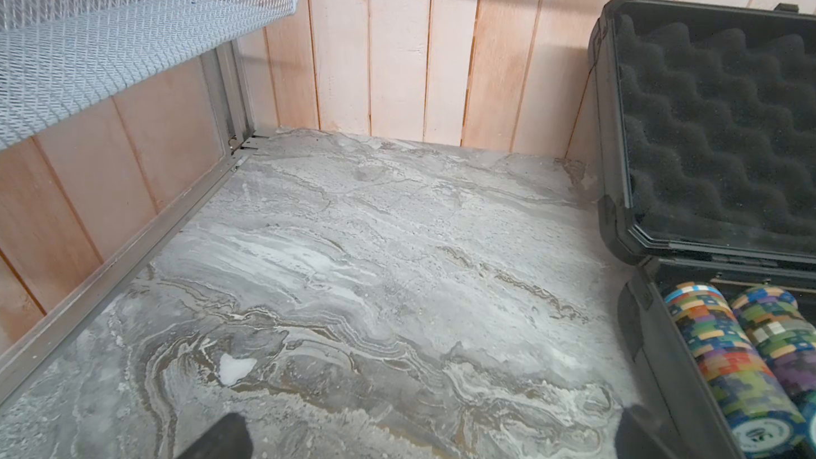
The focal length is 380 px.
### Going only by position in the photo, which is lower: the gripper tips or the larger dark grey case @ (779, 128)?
the gripper tips

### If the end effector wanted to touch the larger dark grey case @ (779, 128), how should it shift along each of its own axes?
28.1 cm right, then 0.6 cm up, then 24.0 cm forward

